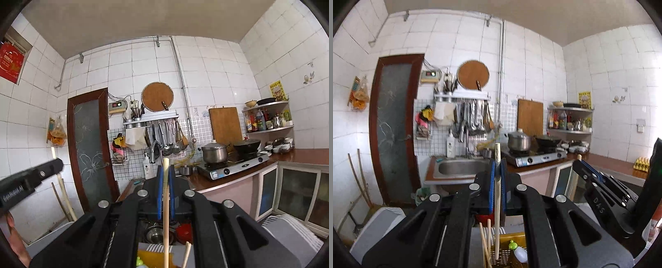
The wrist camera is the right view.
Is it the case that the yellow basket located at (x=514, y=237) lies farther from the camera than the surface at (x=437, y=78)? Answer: no
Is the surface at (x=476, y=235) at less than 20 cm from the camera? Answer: no
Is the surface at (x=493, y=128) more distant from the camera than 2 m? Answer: no
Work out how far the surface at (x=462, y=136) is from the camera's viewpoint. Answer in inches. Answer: 48.3 in
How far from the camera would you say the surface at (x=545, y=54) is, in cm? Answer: 172.3 cm
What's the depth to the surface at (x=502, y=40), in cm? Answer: 138.0 cm
